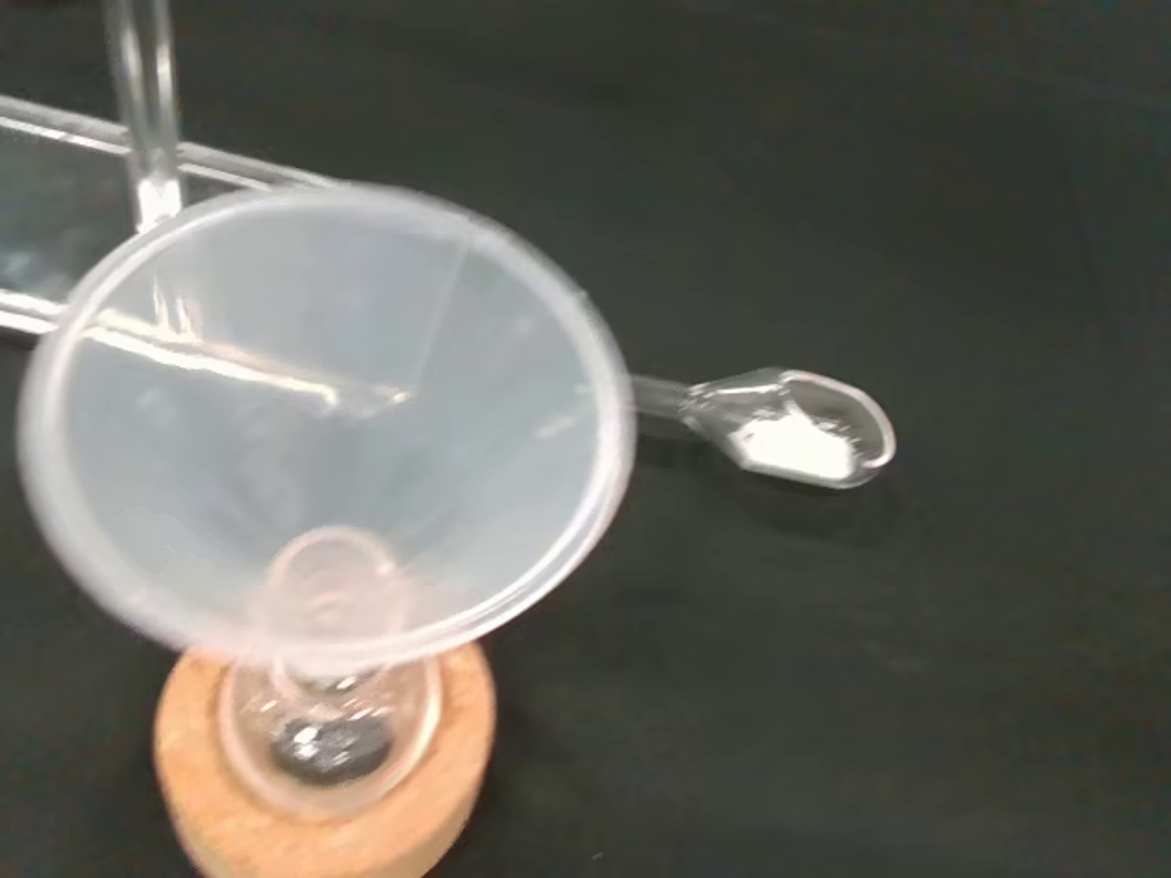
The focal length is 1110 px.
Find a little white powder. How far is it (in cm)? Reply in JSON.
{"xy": [809, 445], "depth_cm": 38.3}
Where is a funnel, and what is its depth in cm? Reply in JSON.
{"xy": [330, 403], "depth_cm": 21.8}
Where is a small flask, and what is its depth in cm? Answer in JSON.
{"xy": [330, 732], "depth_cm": 25.7}
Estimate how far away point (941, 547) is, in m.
0.38
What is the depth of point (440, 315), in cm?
20.9
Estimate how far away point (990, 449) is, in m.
0.41
